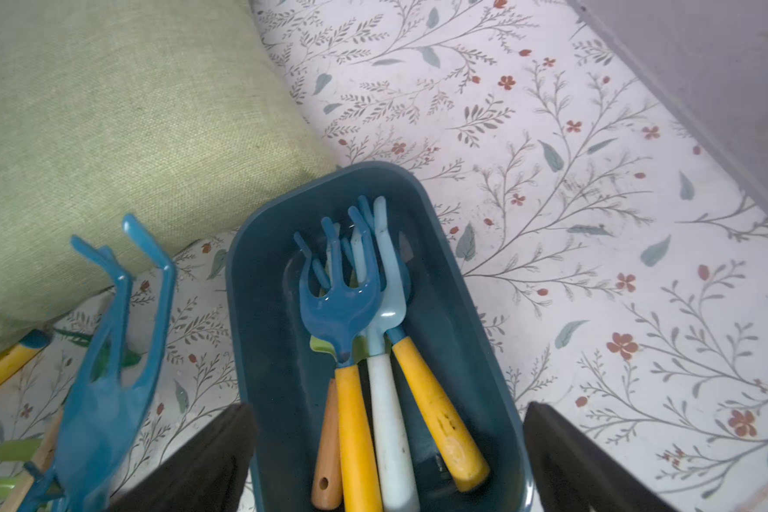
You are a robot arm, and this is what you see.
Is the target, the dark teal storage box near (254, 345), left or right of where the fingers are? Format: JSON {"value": "left"}
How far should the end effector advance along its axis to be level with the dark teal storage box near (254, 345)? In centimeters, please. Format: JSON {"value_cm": 10.6}
